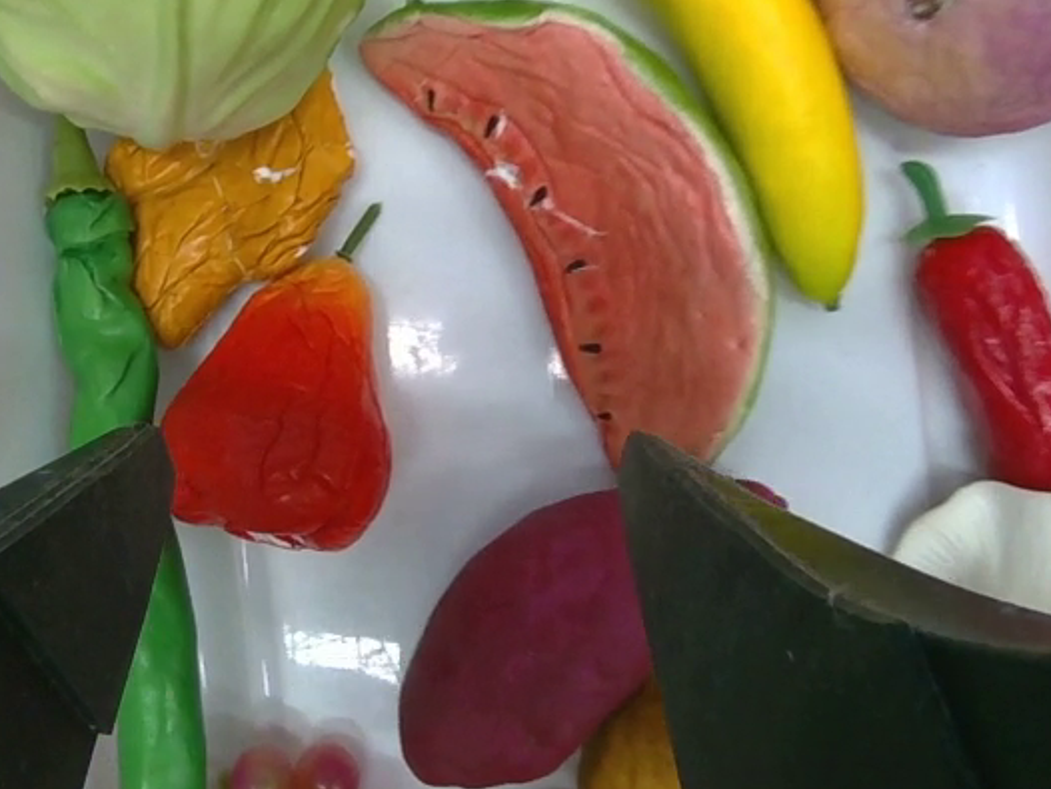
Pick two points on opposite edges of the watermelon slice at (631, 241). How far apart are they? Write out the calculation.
True span: about 12.4 cm
Endpoints: (483, 1), (742, 421)
Span in pixels = sqrt((742 - 483)^2 + (421 - 1)^2) = 493 px
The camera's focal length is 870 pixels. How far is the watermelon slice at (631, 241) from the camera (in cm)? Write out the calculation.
Depth = focal length * true span / span in pixels = 870 * 12.4 / 493 = 21.9 cm
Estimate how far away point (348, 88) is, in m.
0.246
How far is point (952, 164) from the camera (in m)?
0.226
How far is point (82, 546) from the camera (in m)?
0.113
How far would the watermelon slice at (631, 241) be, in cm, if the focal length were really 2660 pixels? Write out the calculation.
Depth = focal length * true span / span in pixels = 2660 * 12.4 / 493 = 66.9 cm
